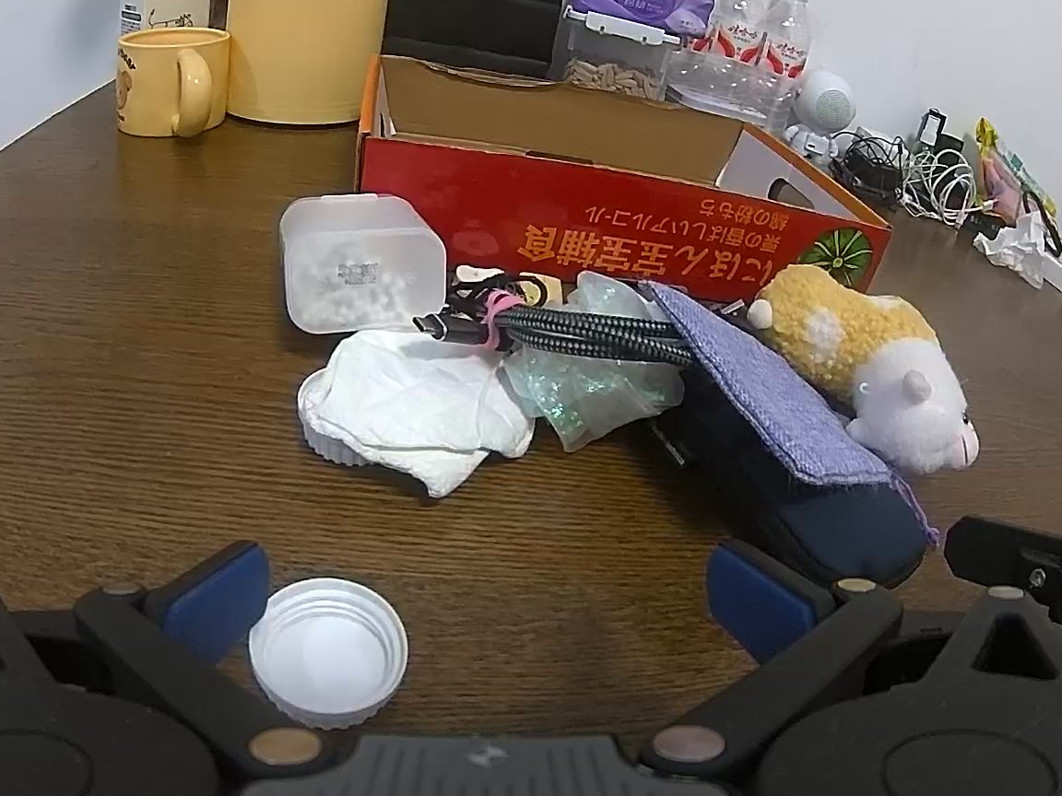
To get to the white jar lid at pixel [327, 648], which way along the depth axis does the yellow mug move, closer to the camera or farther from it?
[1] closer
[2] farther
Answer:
1
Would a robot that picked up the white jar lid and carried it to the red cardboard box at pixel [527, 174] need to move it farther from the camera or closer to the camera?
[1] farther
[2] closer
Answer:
1
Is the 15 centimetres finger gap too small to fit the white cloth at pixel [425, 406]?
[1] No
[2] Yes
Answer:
1
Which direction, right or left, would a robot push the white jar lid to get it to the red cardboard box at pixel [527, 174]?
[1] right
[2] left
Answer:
1
